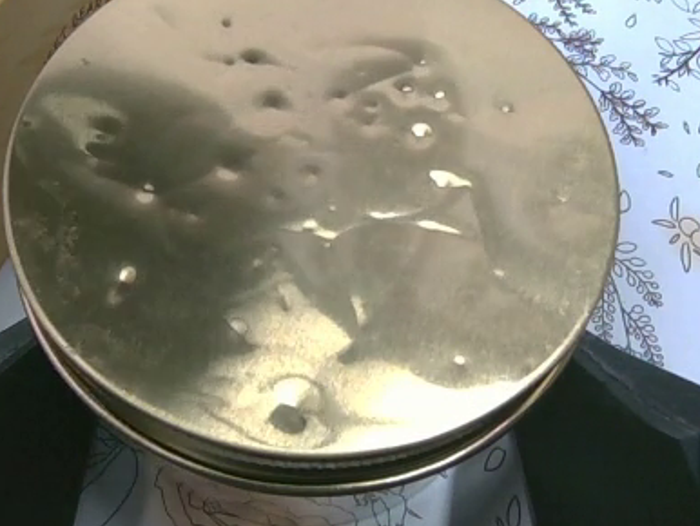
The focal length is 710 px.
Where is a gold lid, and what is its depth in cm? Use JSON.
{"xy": [314, 194], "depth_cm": 8.9}
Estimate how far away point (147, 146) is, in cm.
9.2
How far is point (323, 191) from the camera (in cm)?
9.0
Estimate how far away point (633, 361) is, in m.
0.102
